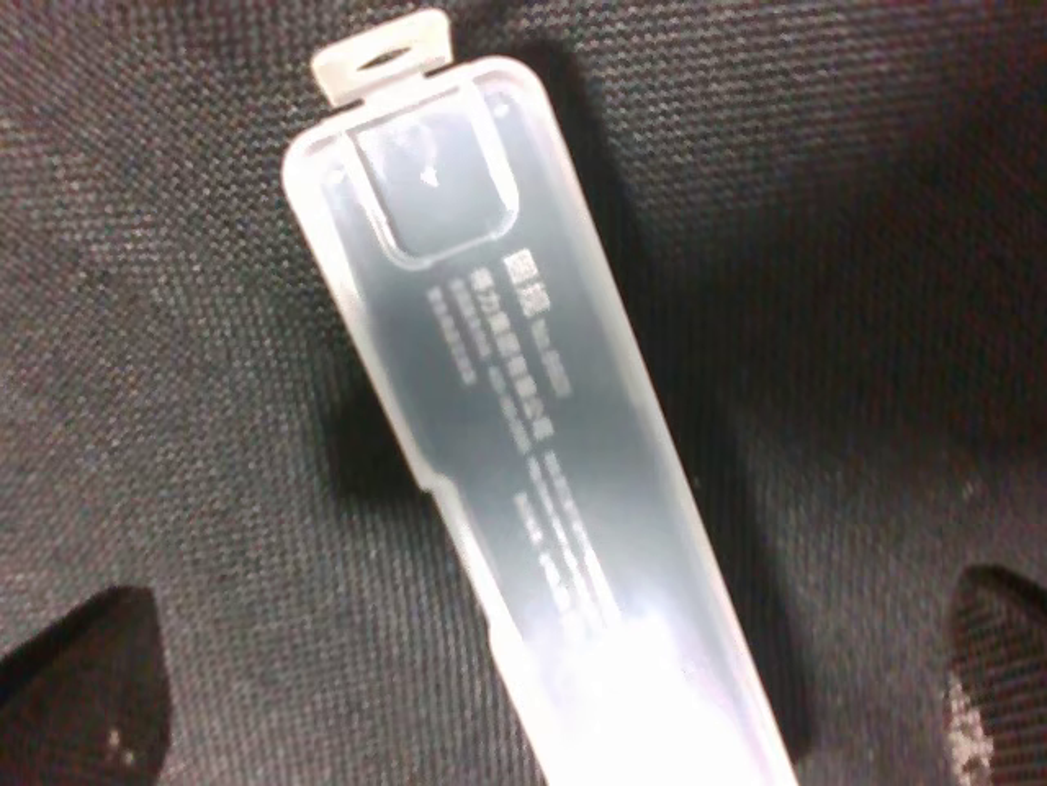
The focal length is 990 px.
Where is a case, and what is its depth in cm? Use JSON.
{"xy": [524, 444], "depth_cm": 12.7}
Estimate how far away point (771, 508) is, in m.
0.148
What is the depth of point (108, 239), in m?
0.129
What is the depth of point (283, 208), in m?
0.128
